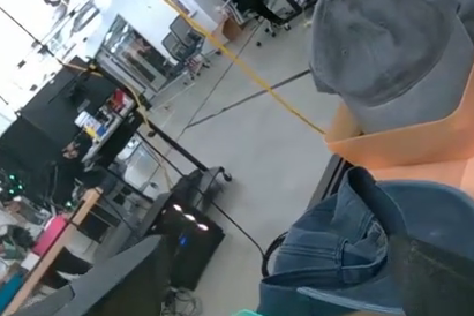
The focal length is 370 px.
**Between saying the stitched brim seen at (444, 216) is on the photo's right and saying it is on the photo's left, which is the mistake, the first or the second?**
the second

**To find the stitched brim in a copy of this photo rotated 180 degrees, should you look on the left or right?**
left

